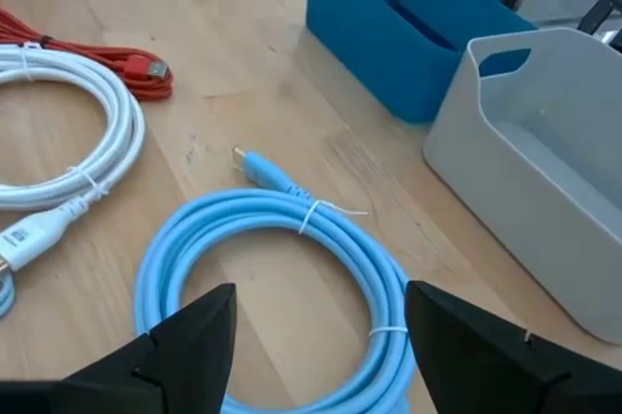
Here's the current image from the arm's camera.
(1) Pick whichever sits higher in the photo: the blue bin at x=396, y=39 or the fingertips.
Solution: The blue bin at x=396, y=39 is higher in the photo.
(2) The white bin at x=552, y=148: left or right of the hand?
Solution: The answer is right.
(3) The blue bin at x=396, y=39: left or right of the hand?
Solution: The answer is right.
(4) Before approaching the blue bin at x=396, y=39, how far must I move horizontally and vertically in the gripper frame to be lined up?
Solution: Go 7.5 centimeters right and 8.1 centimeters up.
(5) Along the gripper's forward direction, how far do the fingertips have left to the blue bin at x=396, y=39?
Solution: Around 23.3 centimeters forward.
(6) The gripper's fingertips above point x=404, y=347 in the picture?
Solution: Yes.
